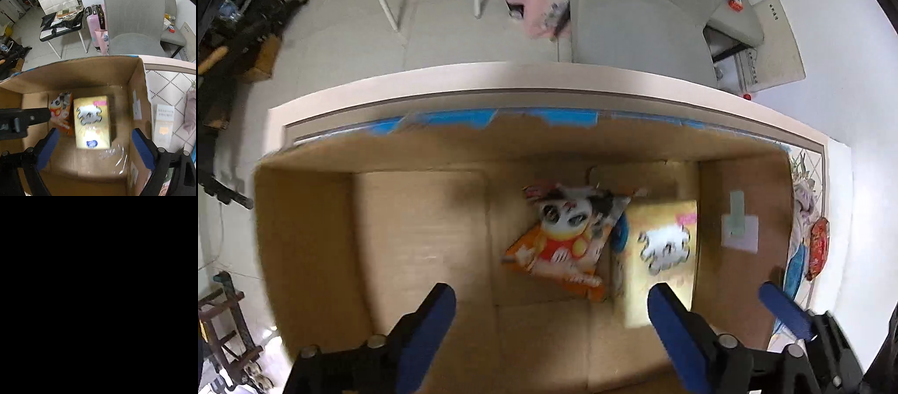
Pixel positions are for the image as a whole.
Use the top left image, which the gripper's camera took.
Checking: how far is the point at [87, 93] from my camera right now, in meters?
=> 0.225 m
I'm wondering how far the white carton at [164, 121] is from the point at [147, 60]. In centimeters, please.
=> 16.2 cm
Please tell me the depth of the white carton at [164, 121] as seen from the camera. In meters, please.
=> 0.189 m
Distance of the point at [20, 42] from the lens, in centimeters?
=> 142.0 cm
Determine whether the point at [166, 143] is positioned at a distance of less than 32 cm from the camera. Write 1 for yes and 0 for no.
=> 1
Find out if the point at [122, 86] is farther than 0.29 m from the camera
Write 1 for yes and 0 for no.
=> 0
